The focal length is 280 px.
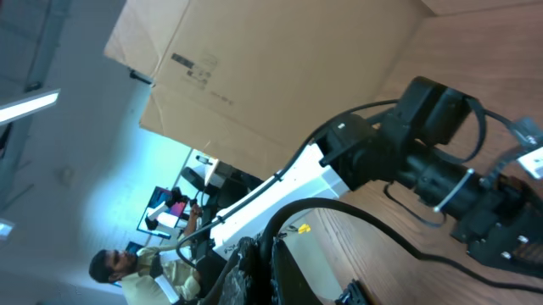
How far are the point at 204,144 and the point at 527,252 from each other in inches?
31.77

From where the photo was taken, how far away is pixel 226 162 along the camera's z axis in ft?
3.088

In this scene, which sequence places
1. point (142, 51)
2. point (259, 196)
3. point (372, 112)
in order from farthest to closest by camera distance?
point (372, 112) → point (142, 51) → point (259, 196)

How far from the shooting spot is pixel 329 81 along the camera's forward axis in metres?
0.920

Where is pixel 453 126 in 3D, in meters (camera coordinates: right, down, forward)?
(0.202, -0.026, 0.300)

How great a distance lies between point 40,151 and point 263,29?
11.859ft

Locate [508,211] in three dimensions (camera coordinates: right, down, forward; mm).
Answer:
(236, 60, 269)

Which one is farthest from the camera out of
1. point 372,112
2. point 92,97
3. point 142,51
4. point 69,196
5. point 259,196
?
point 69,196

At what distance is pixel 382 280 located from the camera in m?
0.633

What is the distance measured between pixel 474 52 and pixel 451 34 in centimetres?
12.3

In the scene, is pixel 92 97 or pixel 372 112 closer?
pixel 372 112

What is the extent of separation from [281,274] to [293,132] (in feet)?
2.941

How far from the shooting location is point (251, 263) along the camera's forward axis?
2.89 inches

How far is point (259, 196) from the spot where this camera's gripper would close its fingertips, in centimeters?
26.5

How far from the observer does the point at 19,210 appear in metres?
3.368

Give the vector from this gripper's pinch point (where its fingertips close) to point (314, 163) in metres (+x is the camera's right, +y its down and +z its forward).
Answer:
(0.054, -0.020, 0.232)

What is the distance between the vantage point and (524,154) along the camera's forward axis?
0.263 metres

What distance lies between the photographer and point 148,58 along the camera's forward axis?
0.799 metres

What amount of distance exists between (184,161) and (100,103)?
1179 millimetres

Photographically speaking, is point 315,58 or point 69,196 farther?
point 69,196

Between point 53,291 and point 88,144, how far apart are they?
218.1cm

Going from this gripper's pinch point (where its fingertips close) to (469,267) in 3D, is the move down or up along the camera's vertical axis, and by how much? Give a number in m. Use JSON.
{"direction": "down", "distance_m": 0.175}

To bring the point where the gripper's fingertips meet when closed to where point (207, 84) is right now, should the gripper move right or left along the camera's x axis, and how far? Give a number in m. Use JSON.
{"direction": "left", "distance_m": 0.191}

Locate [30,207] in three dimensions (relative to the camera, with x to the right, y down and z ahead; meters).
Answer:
(-2.960, 0.699, 3.377)

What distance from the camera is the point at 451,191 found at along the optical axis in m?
0.298

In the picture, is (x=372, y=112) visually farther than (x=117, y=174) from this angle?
No

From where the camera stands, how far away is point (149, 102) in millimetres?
839
